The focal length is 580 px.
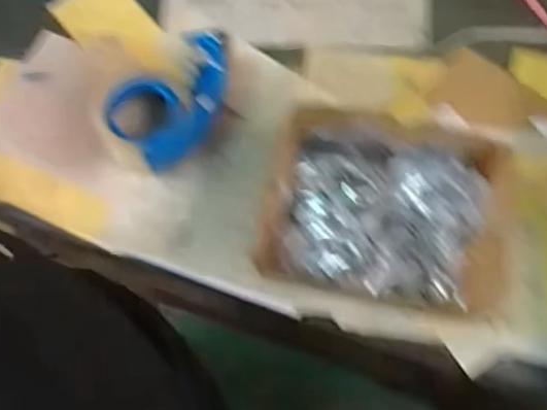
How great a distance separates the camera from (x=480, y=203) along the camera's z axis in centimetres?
53.5

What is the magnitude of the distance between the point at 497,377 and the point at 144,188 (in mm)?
384

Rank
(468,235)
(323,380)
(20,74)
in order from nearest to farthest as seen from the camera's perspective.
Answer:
(468,235) < (20,74) < (323,380)

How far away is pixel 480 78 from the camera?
62.4cm

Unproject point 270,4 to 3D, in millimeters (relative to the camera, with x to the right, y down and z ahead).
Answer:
(-3, -226, 650)

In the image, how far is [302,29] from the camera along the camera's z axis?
64.1cm

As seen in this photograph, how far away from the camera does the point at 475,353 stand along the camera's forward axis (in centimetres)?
53.2

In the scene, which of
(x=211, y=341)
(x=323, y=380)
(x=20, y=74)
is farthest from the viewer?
(x=323, y=380)

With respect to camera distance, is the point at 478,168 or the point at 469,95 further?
the point at 469,95

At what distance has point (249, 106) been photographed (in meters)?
0.625

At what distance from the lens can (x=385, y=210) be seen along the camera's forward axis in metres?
0.544

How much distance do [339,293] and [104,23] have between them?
394 millimetres

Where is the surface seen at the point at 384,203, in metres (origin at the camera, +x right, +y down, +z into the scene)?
(0.105, -0.001, 0.544)

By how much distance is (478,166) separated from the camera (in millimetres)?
539

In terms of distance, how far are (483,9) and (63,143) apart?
478 millimetres

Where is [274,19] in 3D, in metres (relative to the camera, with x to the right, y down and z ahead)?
(0.001, -0.208, 0.645)

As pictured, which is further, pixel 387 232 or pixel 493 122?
pixel 493 122

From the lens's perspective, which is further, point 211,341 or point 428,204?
point 211,341

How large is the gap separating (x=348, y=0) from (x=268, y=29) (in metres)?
0.097

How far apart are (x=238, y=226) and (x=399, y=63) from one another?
9.95 inches

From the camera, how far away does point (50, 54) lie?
25.25 inches

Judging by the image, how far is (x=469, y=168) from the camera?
21.30 inches

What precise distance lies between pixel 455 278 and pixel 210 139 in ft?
0.895
